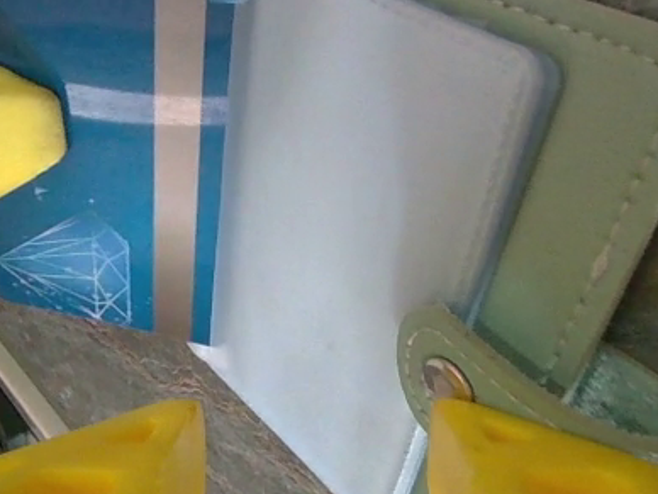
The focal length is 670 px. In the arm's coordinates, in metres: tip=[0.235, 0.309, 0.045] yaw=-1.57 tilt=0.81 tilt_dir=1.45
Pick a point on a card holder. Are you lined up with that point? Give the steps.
Card holder: at (597, 170)
Where the gripper would land if lowered vertically: (391, 381)
Gap right in the picture ~ 0.022 m
Gap up in the picture ~ 0.039 m
Picture right, in the arm's axes = (cos(yaw), sin(yaw)) = (cos(-1.57), sin(-1.57)) = (0.001, -1.000)
Picture up, in the arm's axes = (-sin(yaw), cos(yaw)) = (1.000, 0.001)
Move = gap right * picture right + gap up * picture up = 0.022 * (0.001, -1.000) + 0.039 * (1.000, 0.001) = (0.039, -0.022) m
New position = tip + move = (0.235, 0.309) + (0.039, -0.022) = (0.274, 0.287) m
Length of the move = sqrt(0.039**2 + (-0.022)**2) = 0.045 m
Lined up (within 0.02 m)? 0.045 >= 0.02, so no
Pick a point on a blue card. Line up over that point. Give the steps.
Blue card: at (97, 34)
Where the gripper would land if lowered vertically: (391, 381)
Gap right in the picture ~ -0.056 m
Gap up in the picture ~ 0.049 m
Picture right, in the arm's axes = (cos(yaw), sin(yaw)) = (cos(-1.57), sin(-1.57)) = (0.001, -1.000)
Picture up, in the arm's axes = (-sin(yaw), cos(yaw)) = (1.000, 0.001)
Move = gap right * picture right + gap up * picture up = -0.056 * (0.001, -1.000) + 0.049 * (1.000, 0.001) = (0.049, 0.056) m
New position = tip + move = (0.235, 0.309) + (0.049, 0.056) = (0.284, 0.365) m
Length of the move = sqrt(0.049**2 + 0.056**2) = 0.074 m
Lined up to begin with (within 0.02 m)? 0.074 >= 0.02, so no
